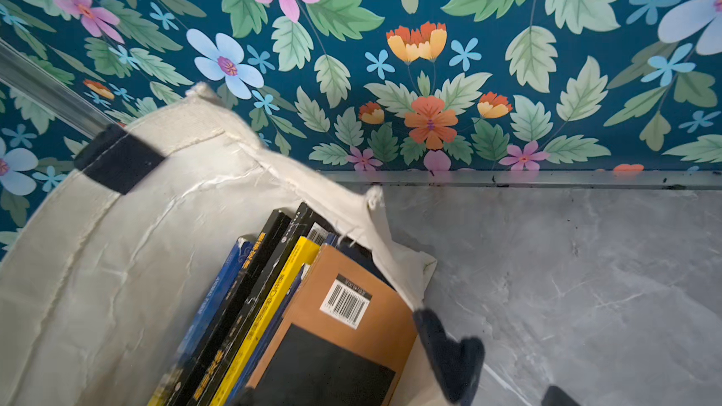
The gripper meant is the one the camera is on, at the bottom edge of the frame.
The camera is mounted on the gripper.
the orange-and-black book near x=190, y=376 L/R of the fingertips: left
depth at the orange-and-black book near x=190, y=376 (centimeters): 23
